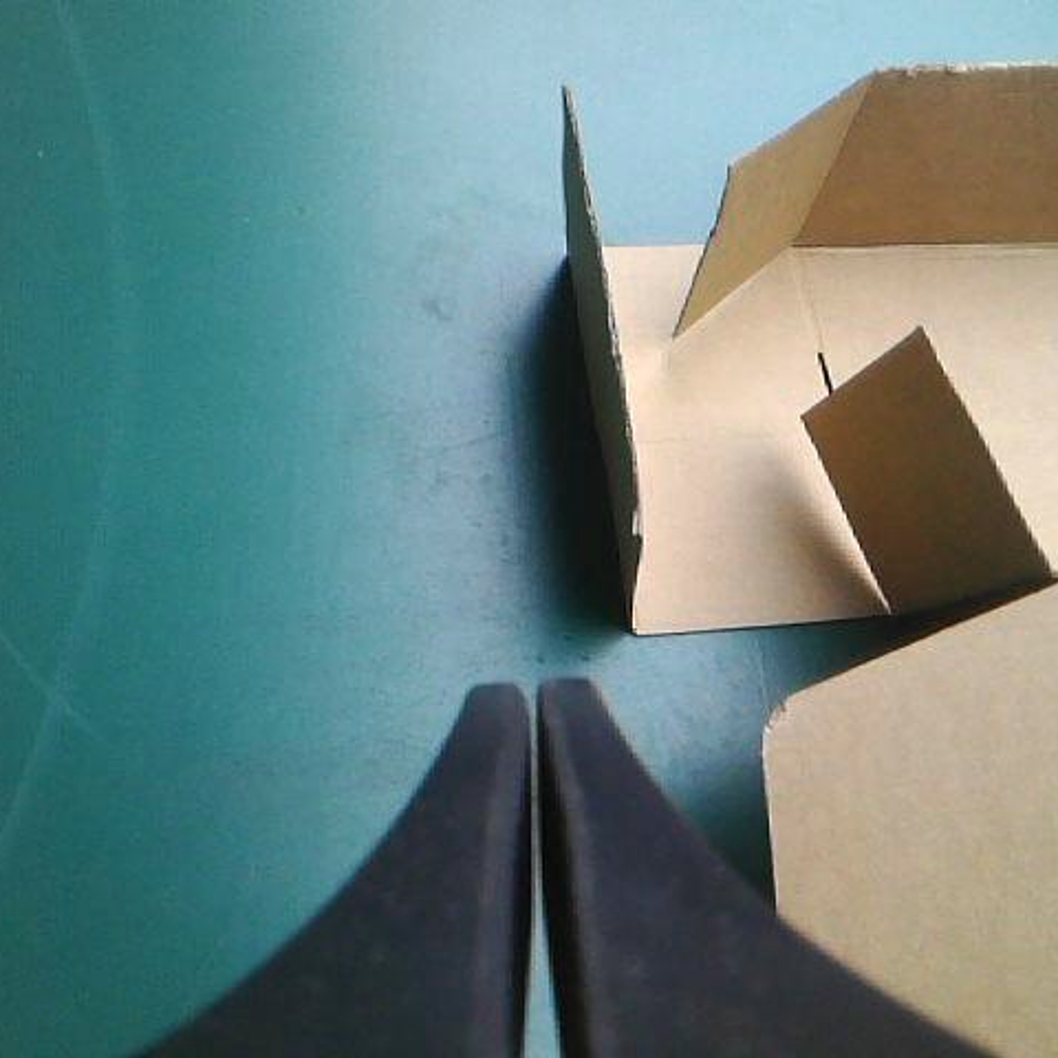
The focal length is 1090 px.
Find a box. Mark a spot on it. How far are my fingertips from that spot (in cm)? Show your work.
Where the fingertips would meet: at (537, 761), depth ~ 12.0 cm
Box: at (1039, 214), depth ~ 49.9 cm
Ahead = object depth - fingertip depth = 49.9 - 12.0 = 37.9 cm
Right of the fingertips ~ 23.2 cm
Down from the fingertips ~ -15.0 cm
Total distance = sqrt(ahead**2 + right**2 + down**2) = sqrt(37.9**2 + 23.2**2 + (-15.0)**2) = 46.9 cm
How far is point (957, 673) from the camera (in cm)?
32.4
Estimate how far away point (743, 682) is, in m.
0.413
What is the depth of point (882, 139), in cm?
43.9
